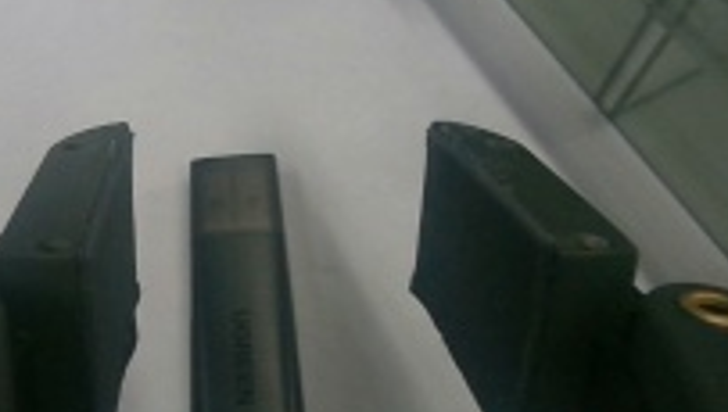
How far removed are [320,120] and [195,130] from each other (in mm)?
24

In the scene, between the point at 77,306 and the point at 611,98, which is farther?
the point at 611,98

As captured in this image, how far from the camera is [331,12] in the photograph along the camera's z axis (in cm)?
16.3

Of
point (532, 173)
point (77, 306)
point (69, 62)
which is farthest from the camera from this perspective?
point (69, 62)

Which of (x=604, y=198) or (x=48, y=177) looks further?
(x=604, y=198)

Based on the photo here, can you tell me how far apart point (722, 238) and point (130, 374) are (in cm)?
10.3

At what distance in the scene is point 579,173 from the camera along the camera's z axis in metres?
0.152

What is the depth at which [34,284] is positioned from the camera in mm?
70

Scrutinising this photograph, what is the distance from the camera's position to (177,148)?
147mm

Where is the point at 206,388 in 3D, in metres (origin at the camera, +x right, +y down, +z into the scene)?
(-0.025, 0.029, 0.121)

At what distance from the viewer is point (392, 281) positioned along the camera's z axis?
0.140 metres

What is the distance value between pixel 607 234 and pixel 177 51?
10.3 cm

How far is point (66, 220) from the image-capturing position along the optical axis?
7.7cm

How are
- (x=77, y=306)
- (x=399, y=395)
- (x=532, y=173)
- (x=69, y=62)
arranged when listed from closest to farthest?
(x=77, y=306) → (x=532, y=173) → (x=399, y=395) → (x=69, y=62)

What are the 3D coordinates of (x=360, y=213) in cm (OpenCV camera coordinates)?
(-0.1, 0.1, 14.5)

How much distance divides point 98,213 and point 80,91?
81 mm

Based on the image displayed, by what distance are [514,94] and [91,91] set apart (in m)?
0.083

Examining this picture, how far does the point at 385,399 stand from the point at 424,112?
56mm

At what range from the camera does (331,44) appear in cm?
16.0

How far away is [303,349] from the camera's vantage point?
134mm

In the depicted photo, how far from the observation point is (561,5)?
14.8cm

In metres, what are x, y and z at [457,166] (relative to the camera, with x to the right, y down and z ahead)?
(0.011, -0.005, 0.097)

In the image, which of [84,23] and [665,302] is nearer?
[665,302]
